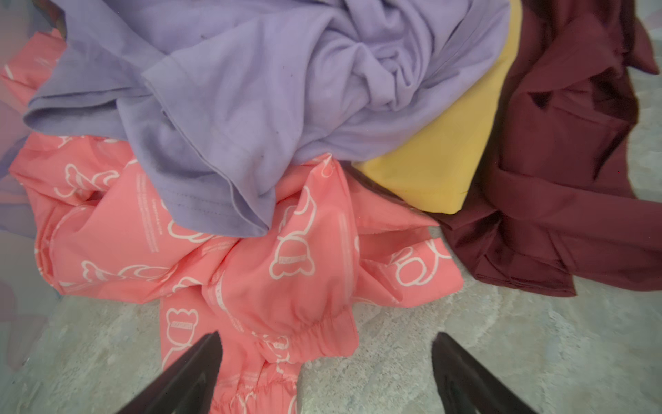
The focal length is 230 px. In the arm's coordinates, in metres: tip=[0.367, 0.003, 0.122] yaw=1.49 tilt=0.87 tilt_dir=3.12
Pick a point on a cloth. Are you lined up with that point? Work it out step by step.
Cloth: at (251, 273)
Where the gripper would land if lowered straight down: (331, 334)
Gap right in the image ≈ -0.050 m
Gap up in the image ≈ 0.035 m
Image right, in the arm's axes = (cos(yaw), sin(yaw)) = (cos(1.49), sin(1.49)) = (0.081, 0.997)
Image up, in the arm's axes = (-sin(yaw), cos(yaw)) = (-0.997, 0.081)
Move = gap right * image right + gap up * image up = -0.050 * (0.081, 0.997) + 0.035 * (-0.997, 0.081) = (-0.039, -0.047) m
New position = tip + move = (0.367, 0.003) + (-0.039, -0.047) = (0.328, -0.044) m
Distance to move = sqrt((-0.039)^2 + (-0.047)^2) = 0.061 m
Lined up (within 0.02 m)? 0.061 >= 0.02, so no
